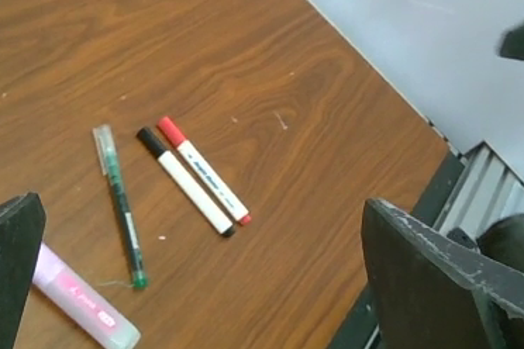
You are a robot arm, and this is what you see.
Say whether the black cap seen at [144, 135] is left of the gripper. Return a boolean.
true
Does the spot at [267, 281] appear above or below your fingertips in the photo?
below
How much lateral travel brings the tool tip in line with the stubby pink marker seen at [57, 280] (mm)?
108 mm to the left
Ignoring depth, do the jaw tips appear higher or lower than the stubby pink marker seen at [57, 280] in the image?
higher
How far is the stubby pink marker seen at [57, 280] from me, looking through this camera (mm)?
about 369 mm
